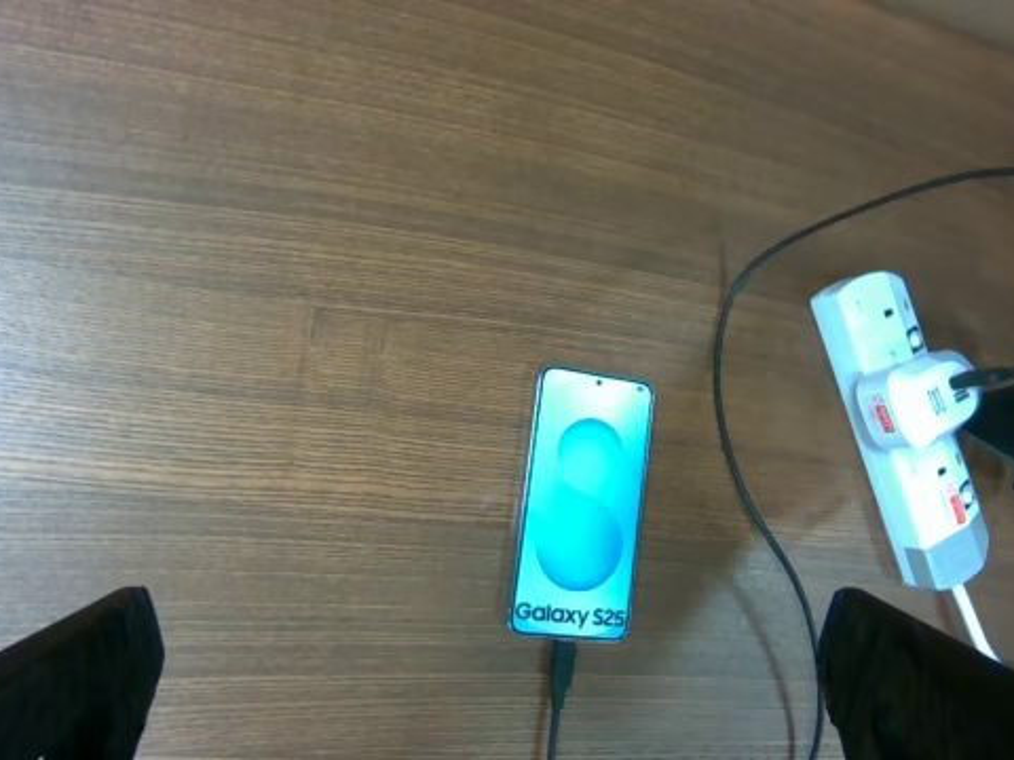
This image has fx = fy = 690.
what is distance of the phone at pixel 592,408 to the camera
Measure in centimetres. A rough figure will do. The depth is 39 cm.
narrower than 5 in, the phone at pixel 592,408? Yes
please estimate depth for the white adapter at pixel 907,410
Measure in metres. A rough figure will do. Estimated at 0.40 m.
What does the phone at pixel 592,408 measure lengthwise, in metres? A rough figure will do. Around 0.14 m long.
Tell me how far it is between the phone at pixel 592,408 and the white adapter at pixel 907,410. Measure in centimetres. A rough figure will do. approx 19 cm
